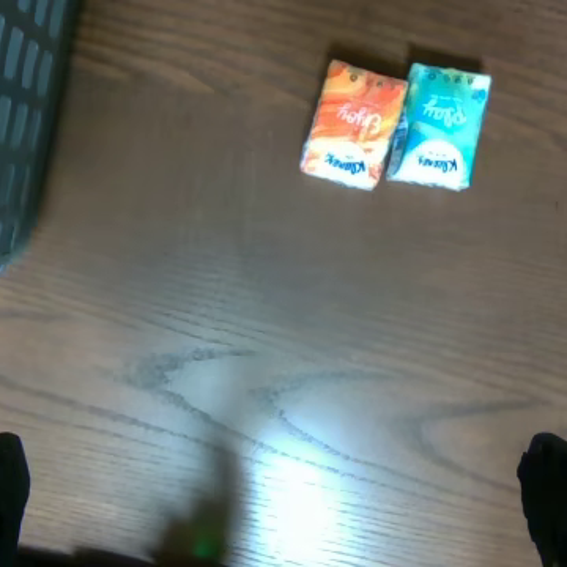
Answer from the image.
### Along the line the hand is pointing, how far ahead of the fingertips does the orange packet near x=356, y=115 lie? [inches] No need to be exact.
About 11 in.

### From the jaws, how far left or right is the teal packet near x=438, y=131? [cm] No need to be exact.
Right 11 cm.

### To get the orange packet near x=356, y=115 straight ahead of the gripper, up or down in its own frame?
Up.

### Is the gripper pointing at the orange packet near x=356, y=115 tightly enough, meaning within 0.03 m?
No.

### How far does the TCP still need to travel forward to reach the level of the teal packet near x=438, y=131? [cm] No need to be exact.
About 26 cm.

